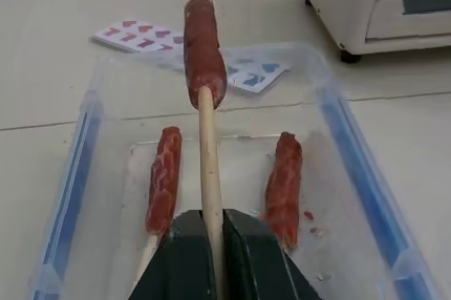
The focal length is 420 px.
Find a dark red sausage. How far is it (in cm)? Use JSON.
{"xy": [206, 66], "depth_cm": 14.4}
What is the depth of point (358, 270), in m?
0.20
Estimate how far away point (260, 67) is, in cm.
35.1
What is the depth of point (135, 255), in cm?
22.4
